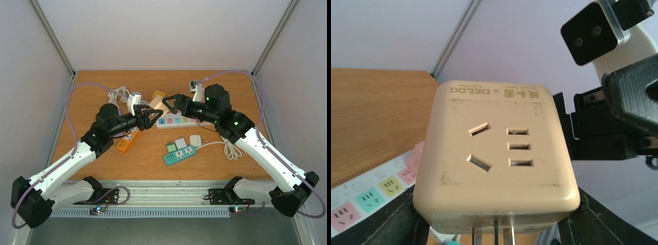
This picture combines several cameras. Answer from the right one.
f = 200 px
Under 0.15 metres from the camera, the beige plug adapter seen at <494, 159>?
Yep
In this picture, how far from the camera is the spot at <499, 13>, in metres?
0.710
